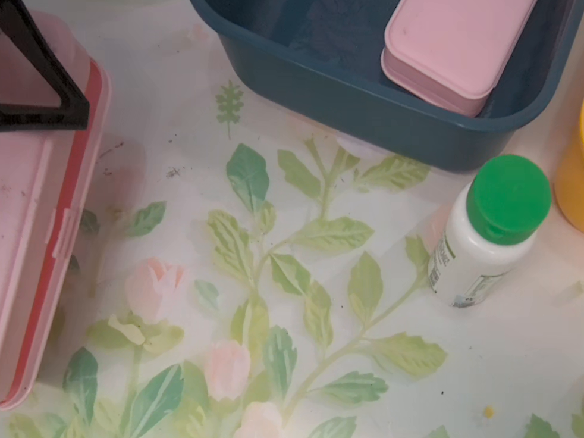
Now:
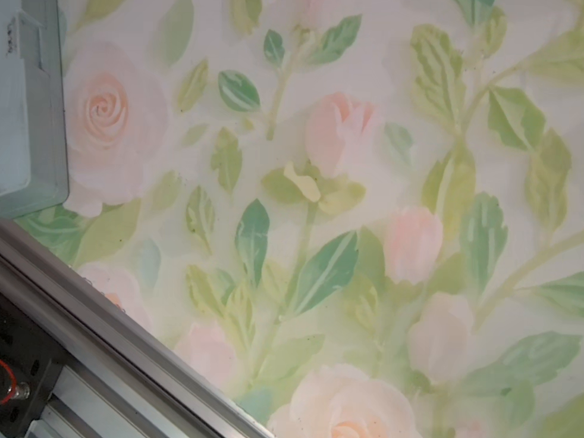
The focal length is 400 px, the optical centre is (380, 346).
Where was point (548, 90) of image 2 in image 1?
[310, 255]
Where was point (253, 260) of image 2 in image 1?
[83, 400]
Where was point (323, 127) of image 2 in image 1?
[142, 284]
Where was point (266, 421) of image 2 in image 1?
out of view
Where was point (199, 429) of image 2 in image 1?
out of view
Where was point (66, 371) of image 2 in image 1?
out of view
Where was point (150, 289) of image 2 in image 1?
out of view
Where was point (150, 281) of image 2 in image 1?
out of view
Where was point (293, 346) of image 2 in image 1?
out of view
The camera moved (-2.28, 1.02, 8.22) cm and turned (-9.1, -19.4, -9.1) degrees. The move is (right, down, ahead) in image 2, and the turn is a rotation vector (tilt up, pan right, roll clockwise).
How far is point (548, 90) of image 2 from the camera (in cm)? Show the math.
In image 1: (310, 255)
Lens distortion: small, but non-square pixels can throw off triangulation
Depth ≈ 19.9 cm
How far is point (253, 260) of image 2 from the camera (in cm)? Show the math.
In image 1: (83, 400)
Lens distortion: small, but non-square pixels can throw off triangulation
Depth ≈ 23.9 cm
